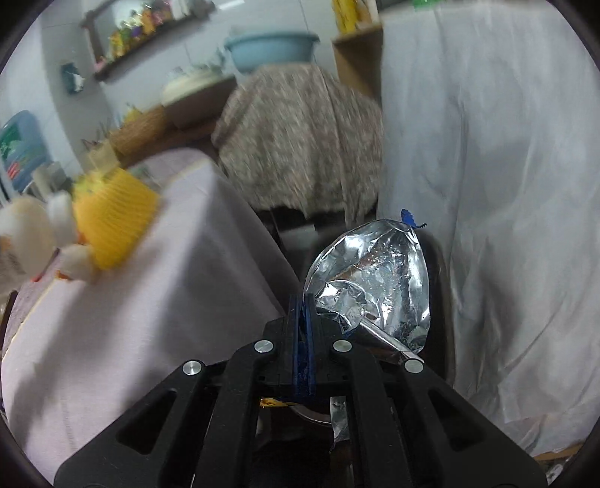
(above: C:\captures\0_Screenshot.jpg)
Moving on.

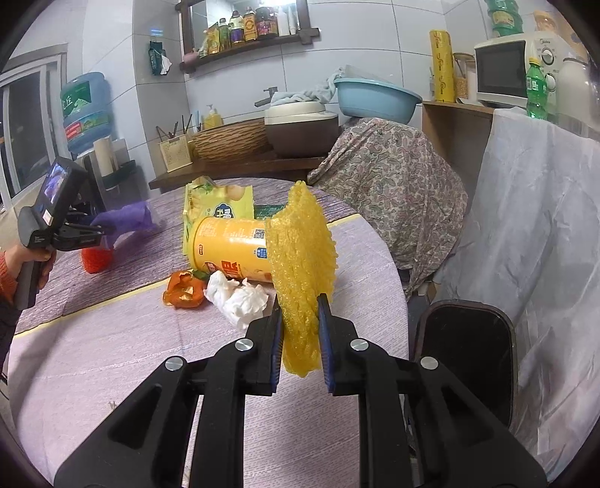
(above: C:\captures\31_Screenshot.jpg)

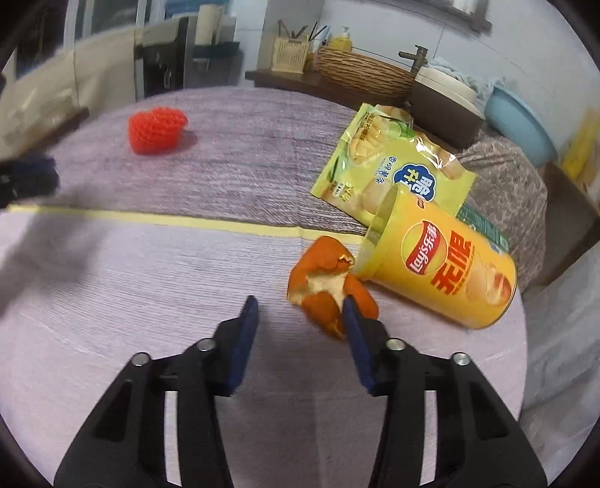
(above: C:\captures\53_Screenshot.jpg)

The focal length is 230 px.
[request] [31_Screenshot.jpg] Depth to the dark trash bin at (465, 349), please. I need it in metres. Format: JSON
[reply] {"value_m": 0.388}
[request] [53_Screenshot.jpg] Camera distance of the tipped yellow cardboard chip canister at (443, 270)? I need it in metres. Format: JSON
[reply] {"value_m": 0.114}
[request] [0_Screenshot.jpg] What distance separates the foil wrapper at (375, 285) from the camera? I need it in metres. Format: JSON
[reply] {"value_m": 0.120}
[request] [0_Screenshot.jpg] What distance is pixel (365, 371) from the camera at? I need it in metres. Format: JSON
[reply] {"value_m": 0.064}
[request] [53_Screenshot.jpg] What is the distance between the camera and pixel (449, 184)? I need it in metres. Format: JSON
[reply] {"value_m": 0.155}
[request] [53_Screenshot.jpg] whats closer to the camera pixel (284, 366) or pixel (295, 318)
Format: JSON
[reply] {"value": "pixel (284, 366)"}
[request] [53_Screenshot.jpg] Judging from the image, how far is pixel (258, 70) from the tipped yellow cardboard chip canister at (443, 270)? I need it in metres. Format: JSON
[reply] {"value_m": 0.941}
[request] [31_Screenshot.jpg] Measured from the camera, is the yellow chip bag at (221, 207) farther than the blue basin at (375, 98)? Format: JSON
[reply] {"value": false}
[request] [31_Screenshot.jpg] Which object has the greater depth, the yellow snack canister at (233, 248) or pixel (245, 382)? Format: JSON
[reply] {"value": "yellow snack canister at (233, 248)"}
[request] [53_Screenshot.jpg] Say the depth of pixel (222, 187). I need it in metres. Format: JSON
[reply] {"value_m": 0.203}
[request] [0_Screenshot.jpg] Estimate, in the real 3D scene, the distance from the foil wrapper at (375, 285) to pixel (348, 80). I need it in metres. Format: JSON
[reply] {"value_m": 1.173}
